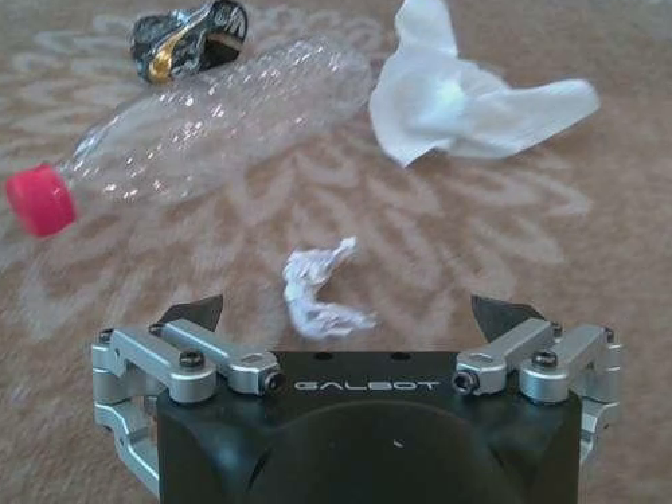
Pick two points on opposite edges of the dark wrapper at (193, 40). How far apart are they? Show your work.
Actual size ≈ 9.1 cm
Opposite edges: (132, 54), (248, 28)
Size in the image = √((248 − 132)² + (54 − 28)²) = 119 px
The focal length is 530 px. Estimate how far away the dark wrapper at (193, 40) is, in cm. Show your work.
Distance from the camera = focal length × actual size ÷ size in the image = 530 × 9.1 ÷ 119 = 40.5 cm
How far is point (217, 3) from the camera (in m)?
0.403
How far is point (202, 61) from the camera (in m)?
0.382
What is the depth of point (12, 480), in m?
0.176
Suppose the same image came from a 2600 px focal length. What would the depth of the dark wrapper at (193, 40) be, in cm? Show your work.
Distance from the camera = focal length × actual size ÷ size in the image = 2600 × 9.1 ÷ 119 = 198.8 cm
